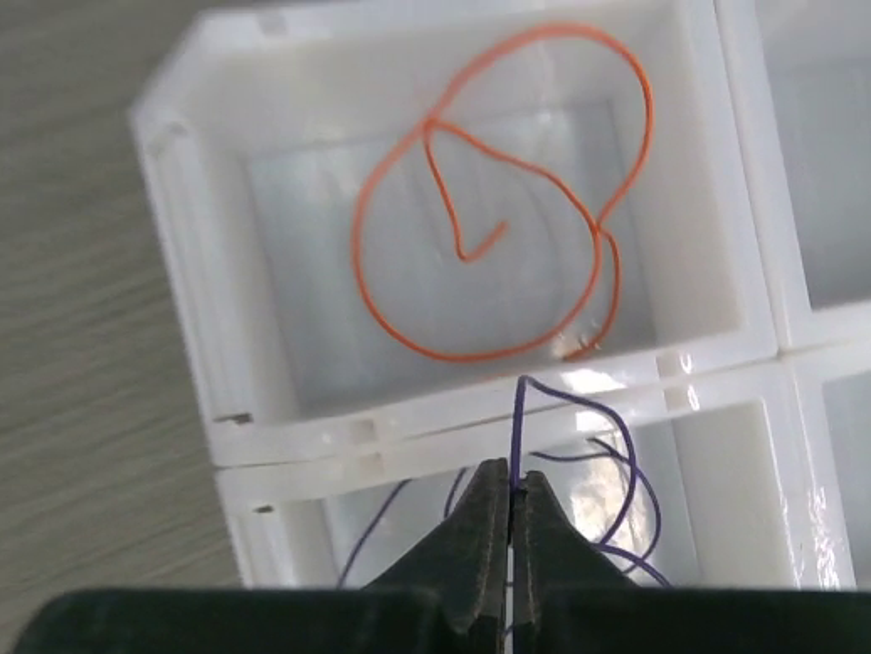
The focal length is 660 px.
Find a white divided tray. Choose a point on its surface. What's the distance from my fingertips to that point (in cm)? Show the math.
Where the fingertips would meet: at (511, 482), depth ≈ 14.9 cm
White divided tray: at (269, 116), depth ≈ 21.2 cm
Ahead = object depth - fingertip depth = 21.2 - 14.9 = 6.3 cm
Right of the fingertips ≈ -7.9 cm
Down from the fingertips ≈ -11.1 cm
Total distance = √(ahead² + right² + down²) = √(6.3² + (-7.9)² + (-11.1)²) = 15.0 cm
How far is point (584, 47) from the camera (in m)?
0.207
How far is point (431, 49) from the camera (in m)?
0.191
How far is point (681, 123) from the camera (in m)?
0.199
